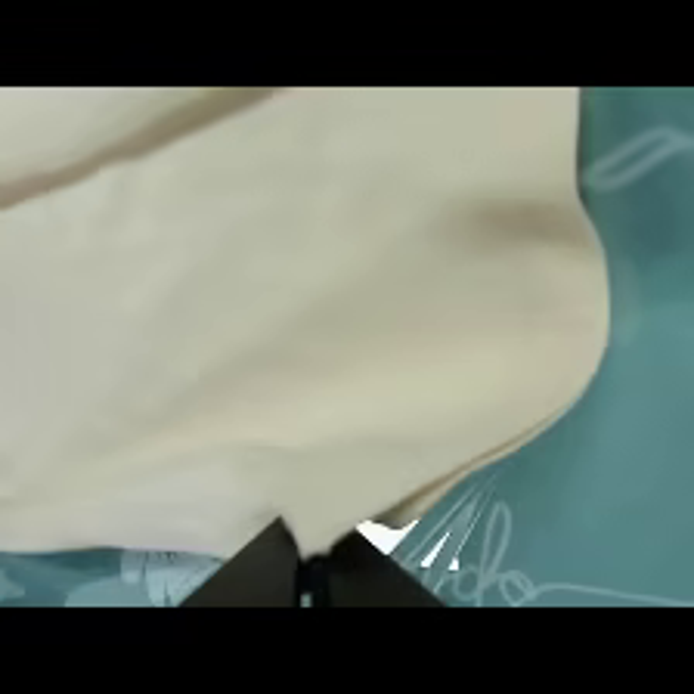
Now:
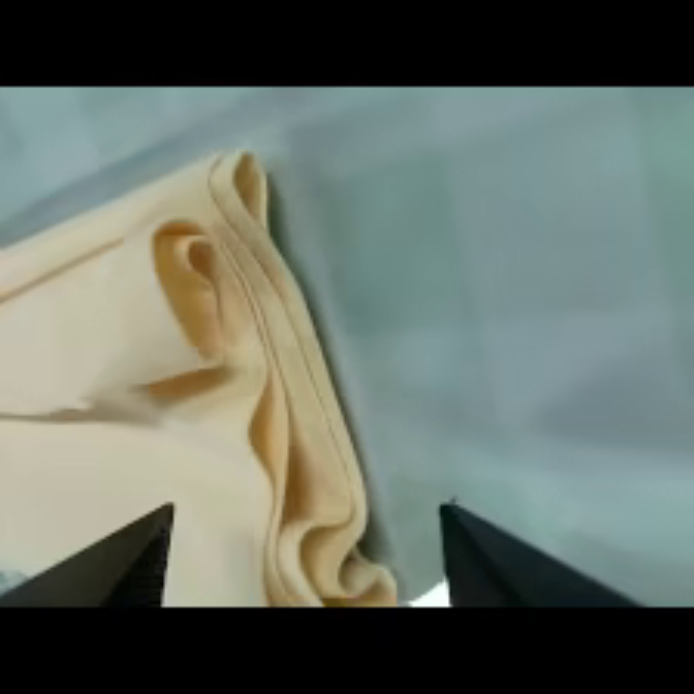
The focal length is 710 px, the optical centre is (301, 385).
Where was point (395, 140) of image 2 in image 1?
out of view
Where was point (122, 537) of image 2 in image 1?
on the gripper
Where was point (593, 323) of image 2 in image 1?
out of view
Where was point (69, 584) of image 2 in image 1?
on the gripper
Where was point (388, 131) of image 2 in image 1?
out of view
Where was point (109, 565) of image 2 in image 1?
on the gripper
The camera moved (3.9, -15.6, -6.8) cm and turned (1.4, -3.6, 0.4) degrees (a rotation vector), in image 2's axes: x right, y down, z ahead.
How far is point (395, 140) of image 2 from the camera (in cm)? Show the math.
Same point in image 1: out of view, so can't triangulate
Estimated depth ≈ 17.1 cm
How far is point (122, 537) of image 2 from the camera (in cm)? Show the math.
Same point in image 1: it moves with the camera, so can't triangulate
Estimated depth ≈ 16.7 cm
